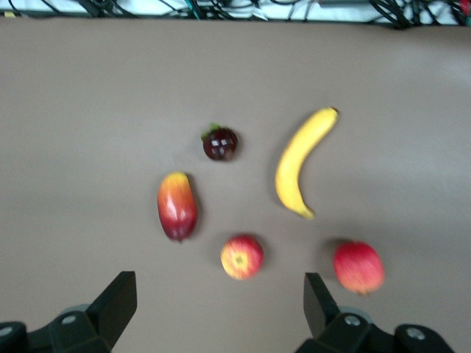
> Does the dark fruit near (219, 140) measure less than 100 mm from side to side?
yep
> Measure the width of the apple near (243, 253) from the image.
approx. 70 mm
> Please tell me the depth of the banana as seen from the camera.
approx. 467 mm
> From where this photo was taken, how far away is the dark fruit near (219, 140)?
approx. 473 mm
